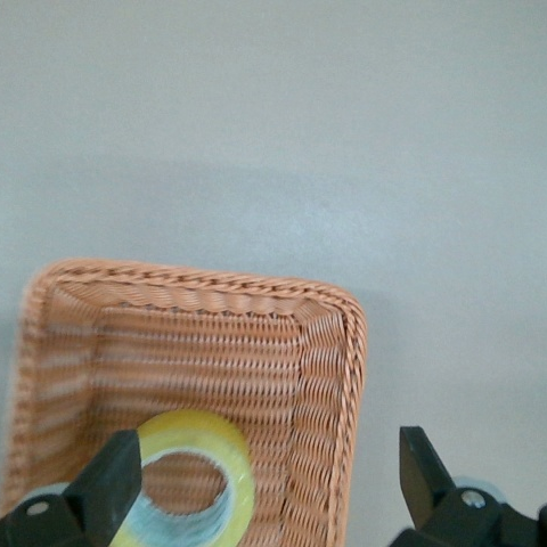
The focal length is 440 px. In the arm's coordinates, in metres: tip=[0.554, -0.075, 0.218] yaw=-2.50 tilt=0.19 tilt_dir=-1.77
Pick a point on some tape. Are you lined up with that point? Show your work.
Tape: at (188, 484)
Going straight down, the gripper lands at: (248, 348)
Error right in the image ≈ -0.053 m
Error up in the image ≈ -0.113 m
Image right, in the arm's axes = (cos(yaw), sin(yaw)) = (cos(-2.50), sin(-2.50)) = (-0.801, -0.598)
Image up, in the arm's axes = (-sin(yaw), cos(yaw)) = (0.598, -0.801)
Move = error right · image right + error up · image up = -0.053 · (-0.801, -0.598) + (-0.113) · (0.598, -0.801) = (-0.025, 0.122) m
Goal = tip + move = (0.554, -0.075) + (-0.025, 0.122) = (0.529, 0.047) m
Distance to move = √((-0.025)² + 0.122²) = 0.125 m
Lined up (within 0.02 m)? 0.125 ≥ 0.02, so no
